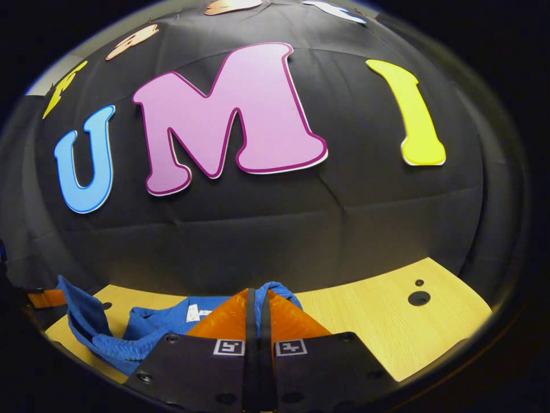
depth at the light wooden table at pixel column 376, row 327 (inches)	9.0
distance from the light wooden table at pixel column 376, row 327 to the point at column 144, row 187 (inches)	21.6
foreground pick, the white tag at pixel column 193, row 313 vs the point at column 349, row 122	point at column 349, row 122
the point at column 144, row 187 camera distance (inches)	11.8
the point at column 162, row 106 range from camera (inches)	9.8
the point at column 227, row 148 camera depth (inches)	10.9
measured depth of the point at column 250, row 194 (inches)	12.0
